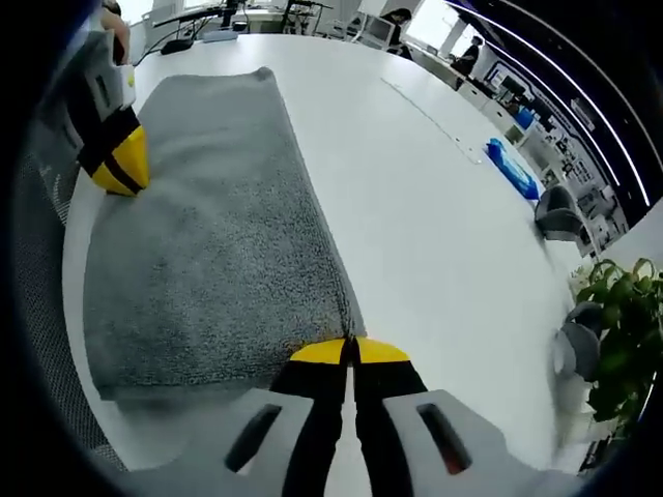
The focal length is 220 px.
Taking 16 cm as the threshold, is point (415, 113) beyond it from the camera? yes
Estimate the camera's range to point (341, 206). 17.2 cm
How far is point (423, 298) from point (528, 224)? 34.7 cm
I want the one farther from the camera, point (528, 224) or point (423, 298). point (528, 224)
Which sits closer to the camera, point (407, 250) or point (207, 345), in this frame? point (207, 345)
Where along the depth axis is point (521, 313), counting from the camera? 19.1 cm
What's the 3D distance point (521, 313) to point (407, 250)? 18.5 cm
